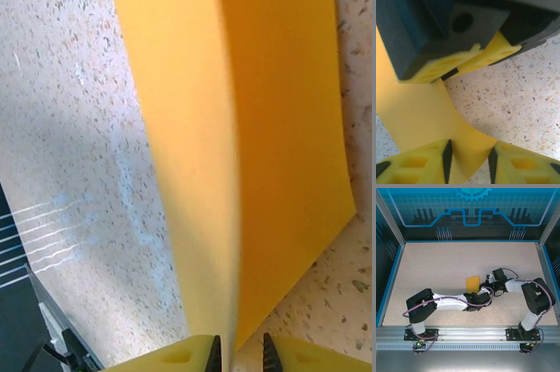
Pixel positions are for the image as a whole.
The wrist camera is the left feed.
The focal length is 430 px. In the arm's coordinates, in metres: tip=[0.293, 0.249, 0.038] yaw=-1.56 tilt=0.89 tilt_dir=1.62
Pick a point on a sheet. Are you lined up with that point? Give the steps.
Sheet: pixel (256, 96)
Where the gripper would land if lowered vertically: (335, 294)
Error right in the picture ≈ -0.013 m
Error up in the picture ≈ 0.052 m
Picture right, in the arm's axes = (cos(yaw), sin(yaw)) = (cos(-1.56), sin(-1.56)) = (0.011, -1.000)
Picture up, in the arm's axes = (-sin(yaw), cos(yaw)) = (1.000, 0.011)
Move = error right × picture right + error up × picture up = -0.013 × (0.011, -1.000) + 0.052 × (1.000, 0.011) = (0.052, 0.014) m
Target = tip + move = (0.293, 0.249) + (0.052, 0.014) = (0.345, 0.263) m
Length of the move = √(0.052² + 0.014²) = 0.054 m
Lined up (within 0.02 m)? 0.054 ≥ 0.02, so no
